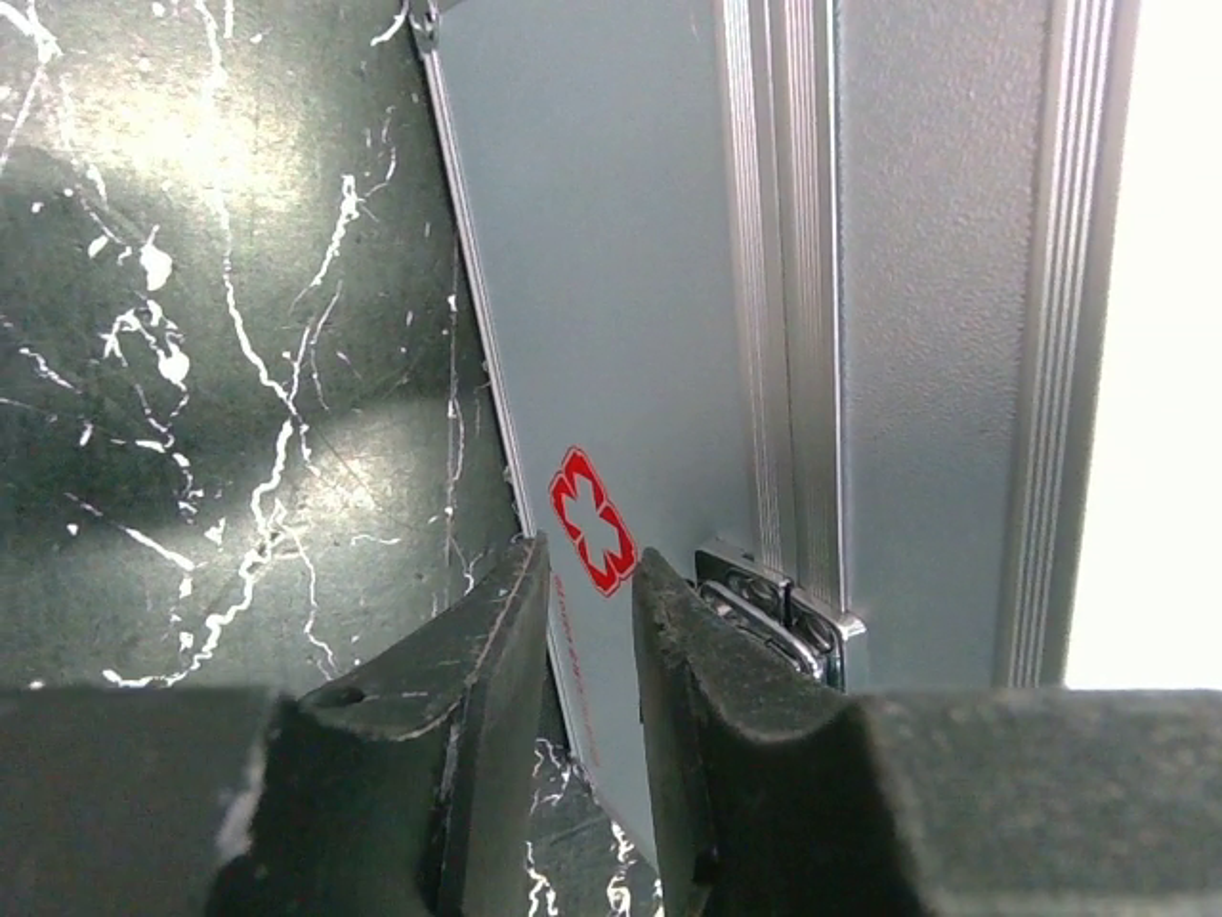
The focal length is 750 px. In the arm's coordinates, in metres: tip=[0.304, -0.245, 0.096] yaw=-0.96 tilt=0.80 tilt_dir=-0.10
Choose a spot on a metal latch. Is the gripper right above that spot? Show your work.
Metal latch: at (821, 640)
Spot straight below the gripper: (438, 463)
Error right in the picture ≈ 0.013 m
Error up in the picture ≈ 0.001 m
Picture right, in the arm's axes = (cos(yaw), sin(yaw)) = (cos(-0.96), sin(-0.96)) = (0.574, -0.819)
Picture up, in the arm's axes = (-sin(yaw), cos(yaw)) = (0.819, 0.574)
Move = error right × picture right + error up × picture up = 0.013 × (0.574, -0.819) + 0.001 × (0.819, 0.574) = (0.008, -0.010) m
New position = tip + move = (0.304, -0.245) + (0.008, -0.010) = (0.312, -0.255) m
Length of the move = √(0.008² + (-0.010)²) = 0.013 m
Lined up (within 0.02 m)? 0.013 < 0.02, so yes
